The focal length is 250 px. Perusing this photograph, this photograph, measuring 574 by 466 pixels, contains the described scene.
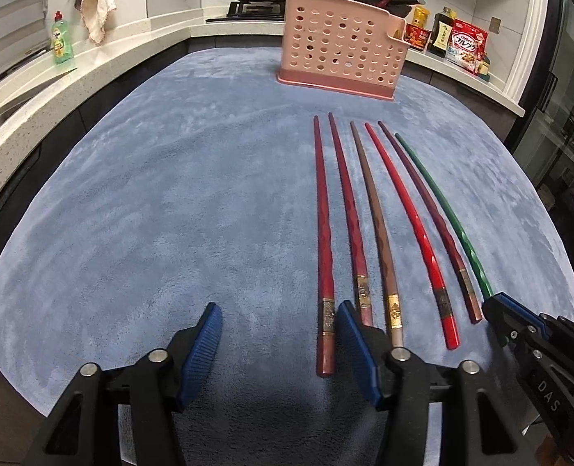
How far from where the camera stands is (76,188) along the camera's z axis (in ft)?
0.530

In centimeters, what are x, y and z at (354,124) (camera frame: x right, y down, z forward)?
(7.4, -11.9, 25.2)

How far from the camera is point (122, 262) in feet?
0.422

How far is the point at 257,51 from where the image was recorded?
44.7 cm

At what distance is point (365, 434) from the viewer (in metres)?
0.088

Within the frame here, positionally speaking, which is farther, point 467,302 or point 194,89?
point 194,89

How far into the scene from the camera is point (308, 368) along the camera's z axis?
0.108m

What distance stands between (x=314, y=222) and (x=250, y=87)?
0.791ft

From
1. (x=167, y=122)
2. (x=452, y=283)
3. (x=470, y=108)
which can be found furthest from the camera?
(x=470, y=108)

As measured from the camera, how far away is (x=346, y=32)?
9.87 inches

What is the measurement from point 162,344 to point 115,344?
2.8 centimetres

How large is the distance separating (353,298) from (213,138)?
0.177m

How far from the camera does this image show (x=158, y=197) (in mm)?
161

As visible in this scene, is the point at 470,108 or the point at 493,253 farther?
the point at 470,108

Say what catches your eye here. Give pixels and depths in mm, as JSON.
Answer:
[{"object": "green chopstick", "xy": [452, 215], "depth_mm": 184}, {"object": "pink holder", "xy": [339, 48], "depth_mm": 271}, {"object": "blue mat", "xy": [153, 219], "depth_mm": 150}]

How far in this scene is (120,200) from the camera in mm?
157

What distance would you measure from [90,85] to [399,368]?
1.520 ft

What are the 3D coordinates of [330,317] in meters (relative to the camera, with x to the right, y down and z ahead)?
(0.023, 0.043, 0.123)
